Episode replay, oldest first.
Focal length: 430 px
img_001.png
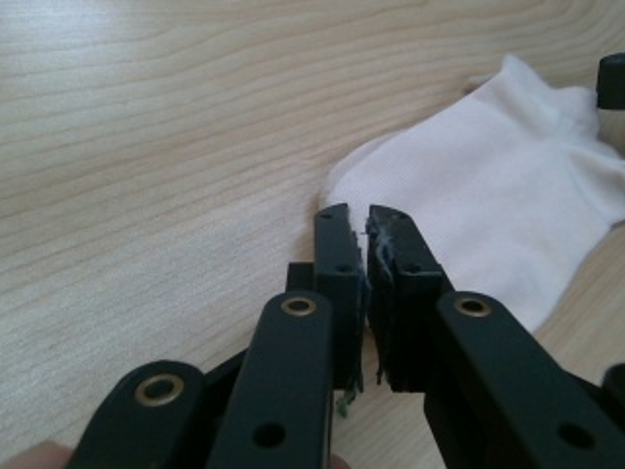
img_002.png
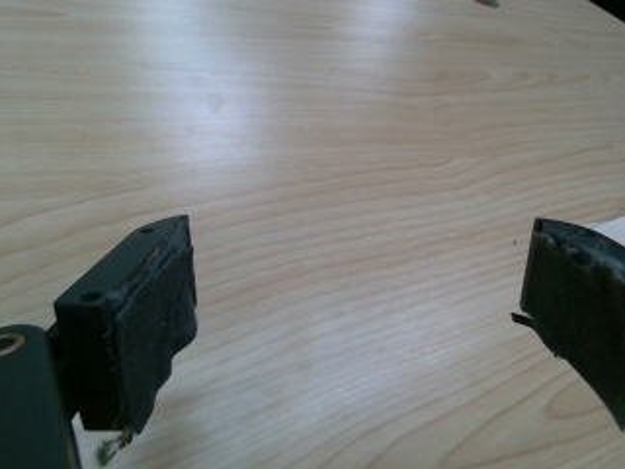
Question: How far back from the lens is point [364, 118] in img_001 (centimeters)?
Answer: 17.2

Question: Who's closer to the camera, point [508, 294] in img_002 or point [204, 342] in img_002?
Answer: point [204, 342] in img_002

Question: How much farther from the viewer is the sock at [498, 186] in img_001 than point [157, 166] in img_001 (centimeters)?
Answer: 4.0

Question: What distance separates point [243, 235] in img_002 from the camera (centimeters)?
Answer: 16.7

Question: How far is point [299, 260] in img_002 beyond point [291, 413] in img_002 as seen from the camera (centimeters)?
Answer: 3.8

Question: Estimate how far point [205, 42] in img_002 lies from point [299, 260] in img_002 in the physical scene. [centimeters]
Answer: 16.9

